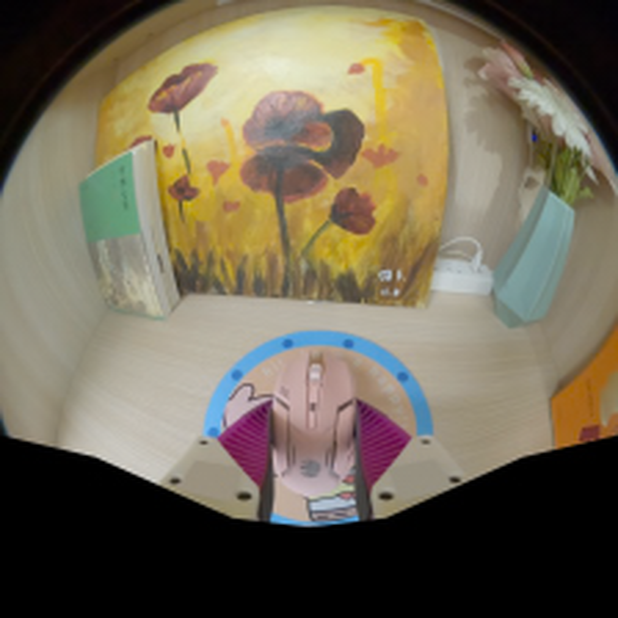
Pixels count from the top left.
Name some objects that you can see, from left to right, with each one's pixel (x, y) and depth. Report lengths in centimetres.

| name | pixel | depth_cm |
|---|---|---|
| green book | [120, 202] | 20.4 |
| round blue mouse pad | [384, 382] | 22.3 |
| white power strip | [448, 274] | 28.8 |

